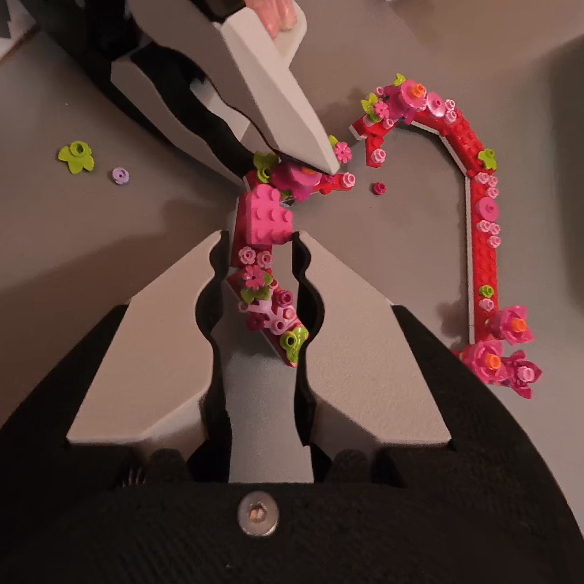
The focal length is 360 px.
Which one is less deep in the scene, the red curved lego strip @ (269,315) or the dark pink stud @ (379,187)? Return JSON.
Answer: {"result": "red curved lego strip"}
Which of the spot at pixel (518,190) and the spot at pixel (276,126) is at the greater distance from the camera? Return JSON.
Answer: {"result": "spot at pixel (518,190)"}
How far is the spot at pixel (444,33) from me, looking through this camera (centimeters)? Return JSON.
Answer: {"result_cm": 25.2}
